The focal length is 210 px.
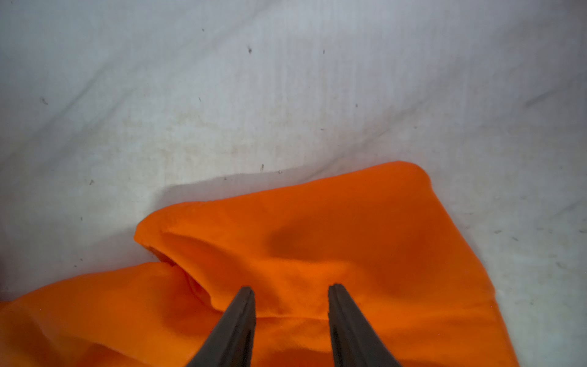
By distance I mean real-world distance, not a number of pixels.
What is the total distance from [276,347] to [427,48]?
0.183m

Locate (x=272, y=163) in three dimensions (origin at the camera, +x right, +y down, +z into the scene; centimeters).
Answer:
(-1.0, -0.9, 12.0)

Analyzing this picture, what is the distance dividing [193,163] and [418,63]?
0.446ft

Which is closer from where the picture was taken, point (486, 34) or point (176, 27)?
point (486, 34)

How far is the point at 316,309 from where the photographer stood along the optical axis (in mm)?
126

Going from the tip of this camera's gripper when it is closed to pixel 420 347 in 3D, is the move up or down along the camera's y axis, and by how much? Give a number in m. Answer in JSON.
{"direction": "down", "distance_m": 0.041}

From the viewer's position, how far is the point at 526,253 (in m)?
0.105

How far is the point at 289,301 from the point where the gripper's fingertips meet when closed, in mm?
37

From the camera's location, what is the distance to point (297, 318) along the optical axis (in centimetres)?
12.9

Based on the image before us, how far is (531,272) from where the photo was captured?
10.6 cm

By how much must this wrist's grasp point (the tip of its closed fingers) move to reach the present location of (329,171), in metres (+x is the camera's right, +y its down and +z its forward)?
(0.021, -0.055, 0.021)

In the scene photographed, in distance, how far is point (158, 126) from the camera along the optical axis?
129 mm

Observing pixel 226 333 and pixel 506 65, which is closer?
pixel 226 333

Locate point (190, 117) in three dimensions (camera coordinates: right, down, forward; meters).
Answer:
(-0.061, -0.035, 0.125)

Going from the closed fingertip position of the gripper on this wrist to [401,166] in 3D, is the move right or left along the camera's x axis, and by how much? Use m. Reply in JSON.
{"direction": "right", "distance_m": 0.059}

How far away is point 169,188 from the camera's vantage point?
0.429 feet

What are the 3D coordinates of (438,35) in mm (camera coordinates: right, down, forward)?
(75, -68, 104)

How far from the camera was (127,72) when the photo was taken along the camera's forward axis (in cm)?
12.9

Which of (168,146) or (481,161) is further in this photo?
(168,146)

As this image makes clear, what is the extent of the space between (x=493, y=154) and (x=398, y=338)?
109mm

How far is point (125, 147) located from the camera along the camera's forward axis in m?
0.133

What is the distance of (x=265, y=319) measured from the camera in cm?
13.1

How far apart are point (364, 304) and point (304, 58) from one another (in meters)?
0.136

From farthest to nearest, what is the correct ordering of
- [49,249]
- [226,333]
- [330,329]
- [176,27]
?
[49,249]
[176,27]
[330,329]
[226,333]

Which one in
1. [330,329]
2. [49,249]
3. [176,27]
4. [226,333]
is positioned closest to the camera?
[226,333]

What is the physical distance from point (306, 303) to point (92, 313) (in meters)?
0.136

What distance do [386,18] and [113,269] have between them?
0.221 m
